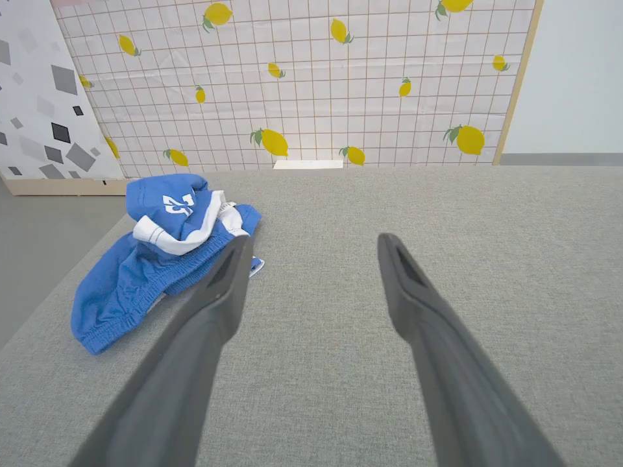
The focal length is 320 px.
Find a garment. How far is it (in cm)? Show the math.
Position in the image: (160, 258)
Endpoints: (72, 312), (211, 190)
Size in the image = sqrt((211 - 72)^2 + (312 - 190)^2) = 185 px
True size ≈ 17.7 cm
Depth = focal length * true size / size in the image = 320 * 17.7 / 185 = 30.6 cm
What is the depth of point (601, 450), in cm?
17.9
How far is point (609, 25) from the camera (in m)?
0.86
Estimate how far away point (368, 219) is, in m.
0.36
